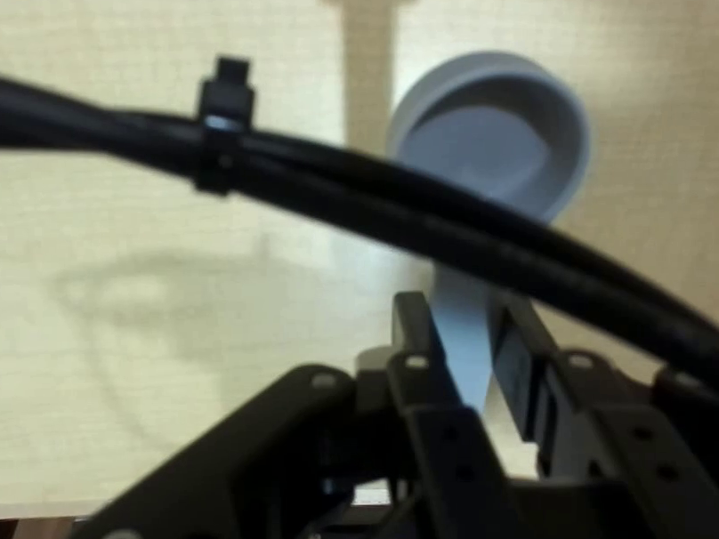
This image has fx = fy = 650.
> Which lies at a shorter distance from the camera: the surface at 46,8 or the surface at 447,422? Answer in a sentence.
Measured from the camera, the closer of the surface at 46,8 and the surface at 447,422 is the surface at 447,422.
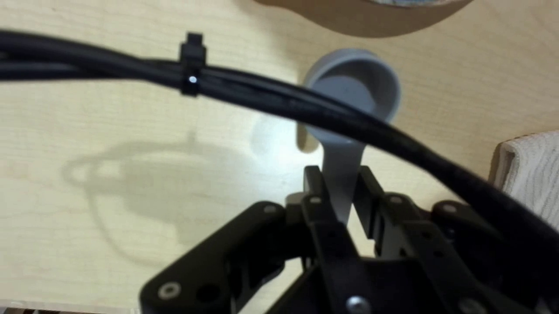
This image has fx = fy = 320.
> Which lies at a shorter distance from the camera: the surface at 343,163 or the surface at 377,221? Answer in a sentence.
Measured from the camera, the closer of the surface at 343,163 and the surface at 377,221 is the surface at 377,221.
